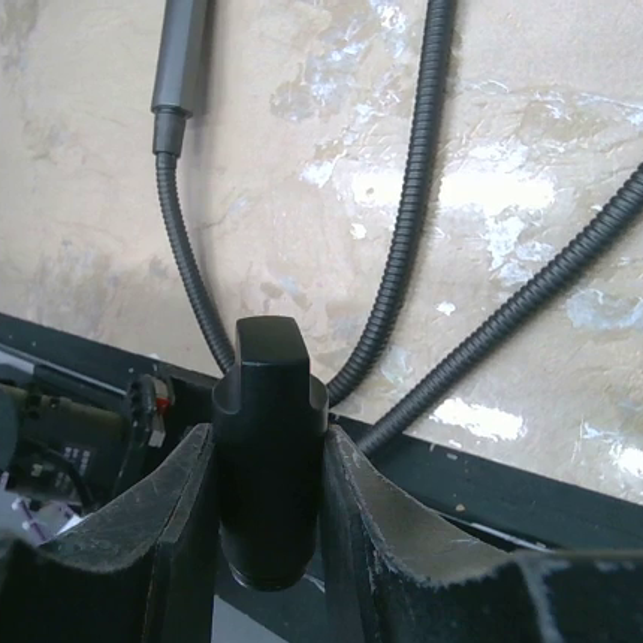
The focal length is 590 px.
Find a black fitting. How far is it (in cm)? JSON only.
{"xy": [269, 404], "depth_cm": 11.6}
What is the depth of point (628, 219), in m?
0.241
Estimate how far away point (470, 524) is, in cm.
30.3
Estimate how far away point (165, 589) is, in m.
0.067
